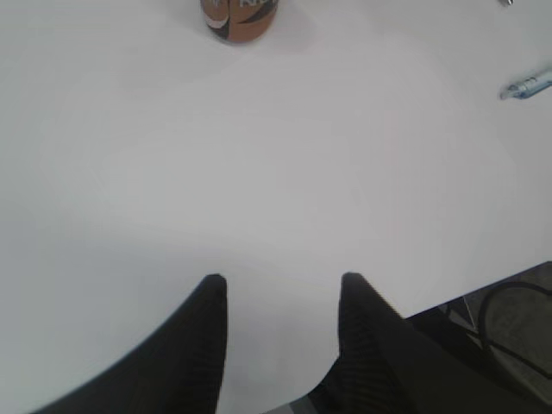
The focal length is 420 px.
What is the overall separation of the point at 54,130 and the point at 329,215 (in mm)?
209

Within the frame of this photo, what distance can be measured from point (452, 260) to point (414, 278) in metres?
0.035

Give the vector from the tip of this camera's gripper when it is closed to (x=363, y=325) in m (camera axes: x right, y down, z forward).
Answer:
(0.017, -0.003, -0.028)

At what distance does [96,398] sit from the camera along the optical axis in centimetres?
6.4

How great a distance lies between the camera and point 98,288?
0.297 meters

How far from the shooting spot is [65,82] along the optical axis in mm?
310

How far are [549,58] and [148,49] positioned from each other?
13.28 inches

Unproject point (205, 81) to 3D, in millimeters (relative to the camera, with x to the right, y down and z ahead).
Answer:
(-54, -85, 325)

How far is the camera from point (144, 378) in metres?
0.071

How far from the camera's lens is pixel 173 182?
31.2cm

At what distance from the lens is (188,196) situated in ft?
1.026

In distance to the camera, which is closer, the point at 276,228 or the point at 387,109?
the point at 276,228

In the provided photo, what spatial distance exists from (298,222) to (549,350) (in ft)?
3.449

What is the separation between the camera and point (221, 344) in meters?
0.110

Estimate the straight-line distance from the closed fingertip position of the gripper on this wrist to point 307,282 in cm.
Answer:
20.3

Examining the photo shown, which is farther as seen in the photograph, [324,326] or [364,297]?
[324,326]

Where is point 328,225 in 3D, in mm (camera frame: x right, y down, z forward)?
(40, 25, 326)

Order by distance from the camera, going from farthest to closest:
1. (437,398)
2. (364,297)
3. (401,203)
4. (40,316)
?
(401,203), (40,316), (364,297), (437,398)

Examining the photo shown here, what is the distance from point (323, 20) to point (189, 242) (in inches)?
8.13

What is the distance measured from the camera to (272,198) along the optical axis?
0.322 metres

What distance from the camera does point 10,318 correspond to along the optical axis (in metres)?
0.287

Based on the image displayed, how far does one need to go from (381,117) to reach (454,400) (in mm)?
300

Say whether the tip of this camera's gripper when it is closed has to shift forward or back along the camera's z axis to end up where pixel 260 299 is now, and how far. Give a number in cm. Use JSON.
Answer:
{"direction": "forward", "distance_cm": 19.2}

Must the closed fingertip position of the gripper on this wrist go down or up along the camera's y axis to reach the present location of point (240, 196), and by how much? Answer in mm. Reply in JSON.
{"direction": "up", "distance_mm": 29}

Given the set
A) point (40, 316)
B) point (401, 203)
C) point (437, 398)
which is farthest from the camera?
point (401, 203)

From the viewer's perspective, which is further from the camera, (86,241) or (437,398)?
(86,241)

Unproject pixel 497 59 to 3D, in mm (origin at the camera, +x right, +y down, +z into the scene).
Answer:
(187, -113, 364)
